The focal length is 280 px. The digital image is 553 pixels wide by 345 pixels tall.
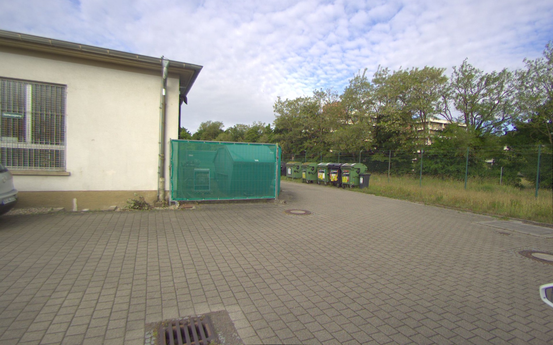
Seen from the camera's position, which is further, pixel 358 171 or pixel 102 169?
pixel 358 171

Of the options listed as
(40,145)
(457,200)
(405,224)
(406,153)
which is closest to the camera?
(405,224)

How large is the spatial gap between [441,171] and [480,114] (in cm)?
613

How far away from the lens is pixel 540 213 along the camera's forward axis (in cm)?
815

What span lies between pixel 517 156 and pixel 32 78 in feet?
101

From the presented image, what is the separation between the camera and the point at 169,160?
857 centimetres

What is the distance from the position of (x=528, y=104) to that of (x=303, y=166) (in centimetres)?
1790

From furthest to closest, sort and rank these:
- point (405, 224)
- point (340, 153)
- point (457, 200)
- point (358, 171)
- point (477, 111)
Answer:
point (340, 153)
point (477, 111)
point (358, 171)
point (457, 200)
point (405, 224)

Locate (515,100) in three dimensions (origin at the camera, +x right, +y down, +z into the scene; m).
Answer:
(19.09, -5.73, 22.89)

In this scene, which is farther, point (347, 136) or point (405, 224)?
point (347, 136)

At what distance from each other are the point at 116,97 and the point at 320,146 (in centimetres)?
4543

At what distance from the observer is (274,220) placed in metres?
7.01

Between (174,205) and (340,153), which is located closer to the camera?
(174,205)

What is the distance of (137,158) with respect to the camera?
8329 mm

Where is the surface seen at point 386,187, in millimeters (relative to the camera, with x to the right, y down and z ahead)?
(5466, 625, 14343)

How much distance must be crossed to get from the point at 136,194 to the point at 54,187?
2.01 m

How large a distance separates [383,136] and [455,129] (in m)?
12.4

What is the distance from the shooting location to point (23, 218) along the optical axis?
6139 millimetres

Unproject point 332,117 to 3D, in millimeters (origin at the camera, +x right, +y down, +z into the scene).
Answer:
(8566, -8755, 44867)

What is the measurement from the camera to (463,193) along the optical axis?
40.5ft

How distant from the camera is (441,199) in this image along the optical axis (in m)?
10.7

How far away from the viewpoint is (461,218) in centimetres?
779

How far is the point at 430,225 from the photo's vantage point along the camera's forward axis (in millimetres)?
6923
